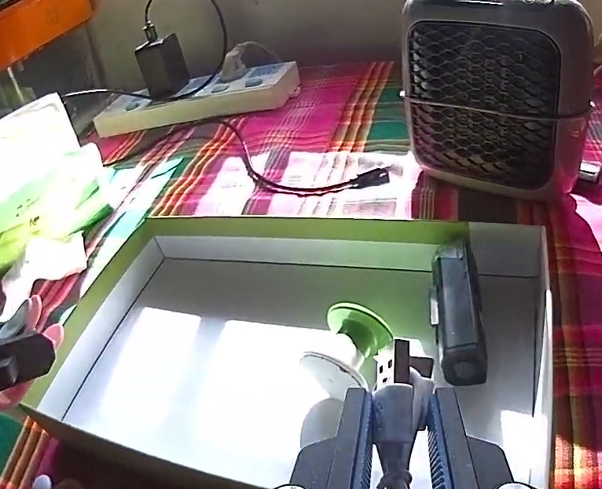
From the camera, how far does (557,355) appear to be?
0.20m

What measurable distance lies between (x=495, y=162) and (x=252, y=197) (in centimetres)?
17.5

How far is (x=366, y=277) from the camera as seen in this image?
26.4 cm

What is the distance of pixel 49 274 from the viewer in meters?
0.34

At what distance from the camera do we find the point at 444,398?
106 millimetres

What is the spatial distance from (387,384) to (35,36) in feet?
2.24

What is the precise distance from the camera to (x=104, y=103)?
0.69m

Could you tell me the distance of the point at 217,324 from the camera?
0.876 ft

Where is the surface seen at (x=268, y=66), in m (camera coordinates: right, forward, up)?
(-0.043, 0.533, 0.205)

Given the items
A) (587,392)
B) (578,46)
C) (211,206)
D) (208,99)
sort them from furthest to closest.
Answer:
(208,99)
(211,206)
(578,46)
(587,392)

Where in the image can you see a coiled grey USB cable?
[394,392]

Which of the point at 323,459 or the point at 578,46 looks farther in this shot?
the point at 578,46

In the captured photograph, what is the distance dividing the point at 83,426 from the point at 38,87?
575mm

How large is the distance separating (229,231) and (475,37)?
180 millimetres

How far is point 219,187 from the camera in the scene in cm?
38.4

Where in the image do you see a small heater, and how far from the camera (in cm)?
(497, 109), 25.1 cm

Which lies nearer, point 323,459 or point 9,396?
point 323,459

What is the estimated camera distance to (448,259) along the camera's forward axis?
0.22m

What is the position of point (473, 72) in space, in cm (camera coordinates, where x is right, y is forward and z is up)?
(9.4, 25.0, 10.0)
